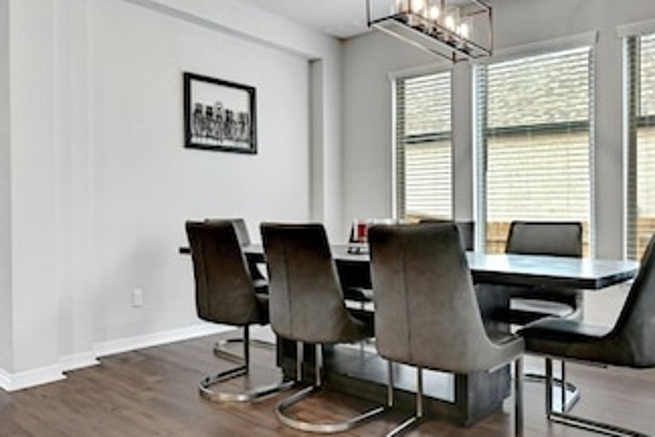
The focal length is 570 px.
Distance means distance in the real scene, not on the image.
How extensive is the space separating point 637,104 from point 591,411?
2.37m

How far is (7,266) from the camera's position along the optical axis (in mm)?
3218

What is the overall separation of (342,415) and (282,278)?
743 millimetres

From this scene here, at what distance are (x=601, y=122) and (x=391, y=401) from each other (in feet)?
9.15

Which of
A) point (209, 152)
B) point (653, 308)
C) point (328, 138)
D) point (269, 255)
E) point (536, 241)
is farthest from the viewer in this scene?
point (328, 138)

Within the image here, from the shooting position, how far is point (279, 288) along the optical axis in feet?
9.50

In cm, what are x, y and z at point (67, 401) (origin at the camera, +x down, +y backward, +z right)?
(99, -297, -142)

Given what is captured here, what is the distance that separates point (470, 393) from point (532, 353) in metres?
0.40

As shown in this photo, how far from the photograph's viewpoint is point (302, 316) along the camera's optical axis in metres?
2.83

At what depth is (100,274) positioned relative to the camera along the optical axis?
3.97 metres

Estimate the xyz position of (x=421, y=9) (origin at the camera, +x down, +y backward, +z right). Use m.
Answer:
(-1.12, -3.11, 0.48)

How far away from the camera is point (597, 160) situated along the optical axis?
4.48 meters

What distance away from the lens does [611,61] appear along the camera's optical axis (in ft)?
14.5

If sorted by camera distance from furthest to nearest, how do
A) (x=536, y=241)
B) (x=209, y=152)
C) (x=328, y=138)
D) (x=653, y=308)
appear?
(x=328, y=138) > (x=209, y=152) > (x=536, y=241) > (x=653, y=308)

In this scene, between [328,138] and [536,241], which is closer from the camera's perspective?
[536,241]

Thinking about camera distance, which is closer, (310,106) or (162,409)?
(162,409)

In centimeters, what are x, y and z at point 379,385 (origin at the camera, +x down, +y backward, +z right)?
(88, -307, 25)

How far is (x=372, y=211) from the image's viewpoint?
18.9ft

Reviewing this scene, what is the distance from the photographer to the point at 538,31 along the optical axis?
15.5ft

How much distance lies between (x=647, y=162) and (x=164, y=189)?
140 inches

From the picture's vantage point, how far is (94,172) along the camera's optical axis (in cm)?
392

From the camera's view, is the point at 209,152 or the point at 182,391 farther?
the point at 209,152

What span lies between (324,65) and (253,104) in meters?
1.00
